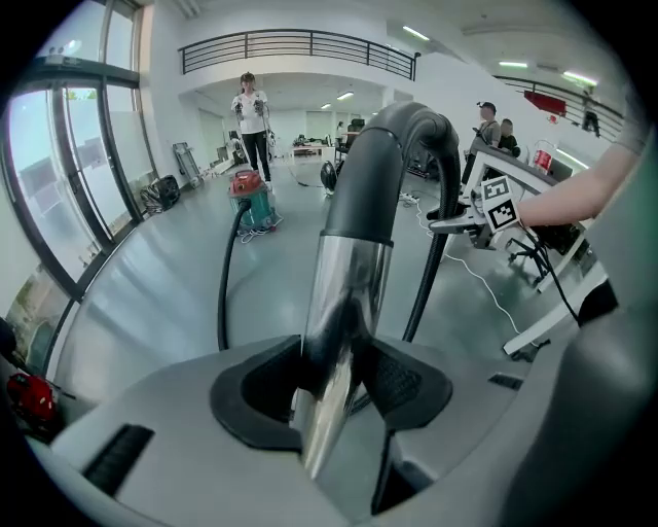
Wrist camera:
Q1. How far does the camera sit from the spot at pixel (279, 189), in cm?
A1. 207.6 centimeters

Q2. How far is the spot at pixel (227, 252) from me, looking through this camera, in cm?
A2. 80.2 centimeters

Q3. If you measured straight from the spot at pixel (421, 271) to the spot at pixel (210, 278) with a ruler, what would you get, in cm?
A3. 134.1 centimeters

Q4. Depth to the spot at pixel (210, 278), please. In cm, please.
A4. 83.5 centimeters

Q5. distance from camera to the spot at pixel (279, 273), in cm?
A5. 89.2 centimeters

Q6. What is the Euclidean distance between the spot at pixel (226, 314) and the spot at pixel (279, 273), in cm?
A6. 36.5 centimeters

